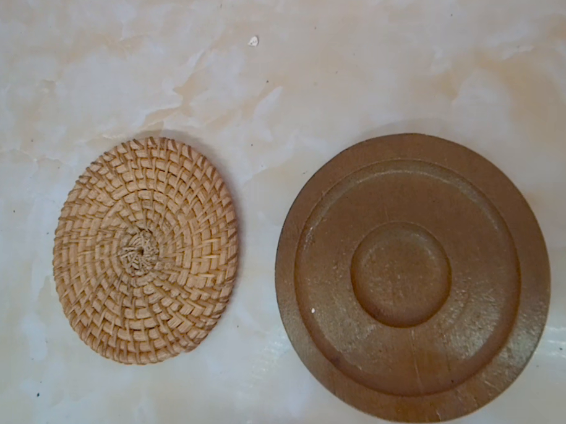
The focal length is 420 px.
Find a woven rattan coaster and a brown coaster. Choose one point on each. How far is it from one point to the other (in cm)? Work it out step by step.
Woven rattan coaster: at (146, 237), depth ≈ 21.2 cm
Brown coaster: at (410, 250), depth ≈ 17.4 cm
Offset across the image ≈ 12.4 cm
Depth offset = 21.2 - 17.4 = 3.8 cm
Distance = √(offset across the image² + depth offset²) = √(12.4² + 3.8²) = 13.0 cm
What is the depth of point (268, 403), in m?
0.189
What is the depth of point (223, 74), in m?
0.219
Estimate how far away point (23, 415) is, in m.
0.222
